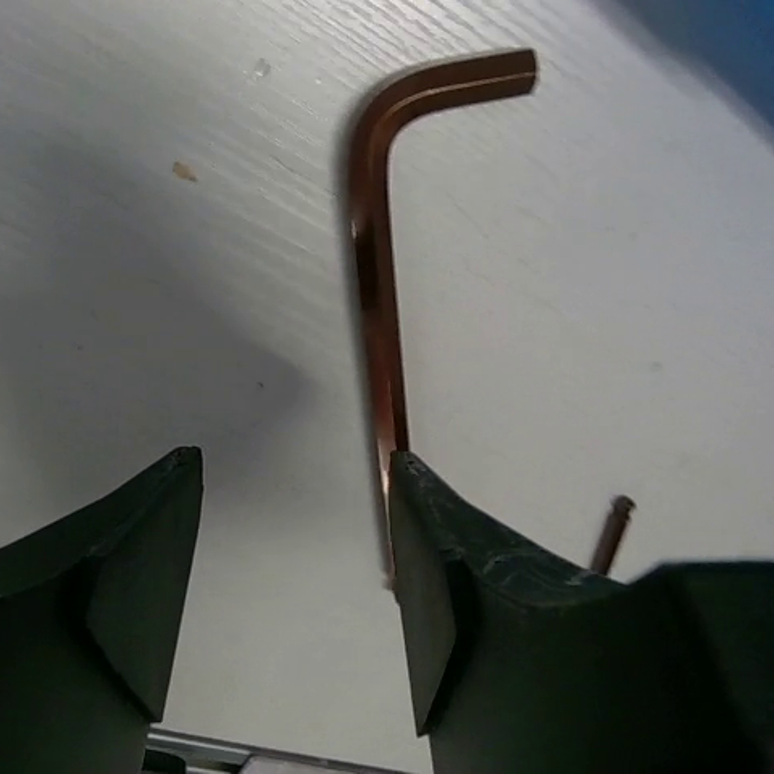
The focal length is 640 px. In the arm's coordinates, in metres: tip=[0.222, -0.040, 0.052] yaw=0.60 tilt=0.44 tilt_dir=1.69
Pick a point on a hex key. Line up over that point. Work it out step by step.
Hex key: at (497, 76)
Spot straight below the gripper: (268, 384)
Gap right in the image: about 0.057 m
Gap up in the image: about 0.080 m
Image right, in the arm's axes = (cos(yaw), sin(yaw)) = (cos(0.60), sin(0.60)) = (0.825, 0.565)
Image up, in the arm's axes = (-sin(yaw), cos(yaw)) = (-0.565, 0.825)
Move = gap right * image right + gap up * image up = 0.057 * (0.825, 0.565) + 0.080 * (-0.565, 0.825) = (0.002, 0.098) m
Goal = tip + move = (0.222, -0.040) + (0.002, 0.098) = (0.224, 0.058) m
Distance to move = sqrt(0.002^2 + 0.098^2) = 0.098 m
Lined up before the move (within 0.02 m)? 0.098 >= 0.02, so no
